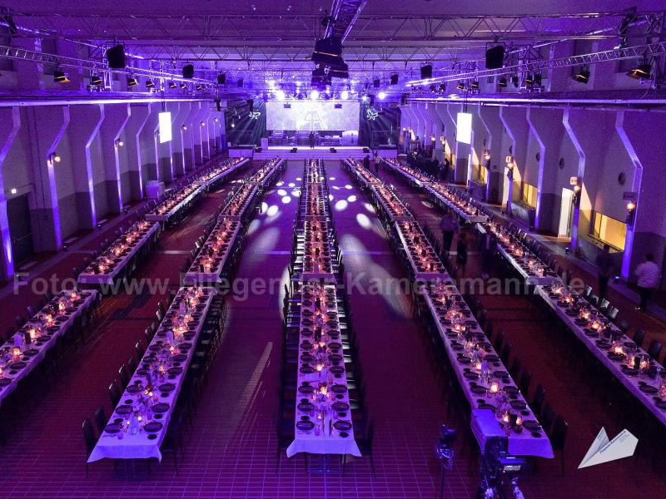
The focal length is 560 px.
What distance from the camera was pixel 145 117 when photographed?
23260mm

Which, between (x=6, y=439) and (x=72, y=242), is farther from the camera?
(x=72, y=242)

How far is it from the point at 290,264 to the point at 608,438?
771cm

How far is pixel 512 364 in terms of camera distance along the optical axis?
8407 millimetres

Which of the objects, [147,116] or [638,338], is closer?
[638,338]

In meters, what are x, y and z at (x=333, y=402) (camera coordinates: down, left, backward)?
(1.94, 0.00, -7.12)

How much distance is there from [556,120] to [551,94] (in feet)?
14.7

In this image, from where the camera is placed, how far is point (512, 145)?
2171 centimetres

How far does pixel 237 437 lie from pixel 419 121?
3616 centimetres

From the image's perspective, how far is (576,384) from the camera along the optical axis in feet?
29.8

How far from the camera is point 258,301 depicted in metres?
12.5

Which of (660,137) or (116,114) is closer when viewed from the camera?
(660,137)

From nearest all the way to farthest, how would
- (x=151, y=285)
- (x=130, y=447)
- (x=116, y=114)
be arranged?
(x=130, y=447) < (x=151, y=285) < (x=116, y=114)

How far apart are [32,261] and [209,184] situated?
11141mm

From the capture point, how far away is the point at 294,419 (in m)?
7.36

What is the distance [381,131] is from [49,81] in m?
35.9

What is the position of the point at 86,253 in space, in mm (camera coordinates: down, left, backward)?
(106, 7012, -15740)

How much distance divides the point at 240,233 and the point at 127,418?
1058 centimetres

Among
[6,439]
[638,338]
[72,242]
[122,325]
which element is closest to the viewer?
[6,439]

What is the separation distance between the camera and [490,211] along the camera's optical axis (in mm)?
19174

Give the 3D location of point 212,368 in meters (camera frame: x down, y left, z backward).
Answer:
(2.02, 2.05, -9.48)

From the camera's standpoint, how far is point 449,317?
9.78 metres

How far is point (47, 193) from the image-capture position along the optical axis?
1563cm
